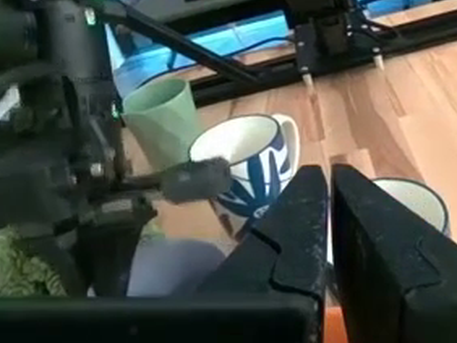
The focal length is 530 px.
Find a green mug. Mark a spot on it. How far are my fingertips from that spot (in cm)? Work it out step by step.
Where the fingertips would meet: at (330, 185), depth ~ 10.9 cm
Green mug: at (159, 110), depth ~ 60.6 cm
Forward = object depth - fingertip depth = 60.6 - 10.9 = 49.7 cm
Right of the fingertips ~ -14.8 cm
Down from the fingertips ~ -0.1 cm
Distance = sqrt(forward**2 + right**2 + down**2) = sqrt(49.7**2 + (-14.8)**2 + (-0.1)**2) = 51.9 cm
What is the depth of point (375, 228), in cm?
7.5
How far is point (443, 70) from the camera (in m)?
0.701
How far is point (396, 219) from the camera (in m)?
0.079
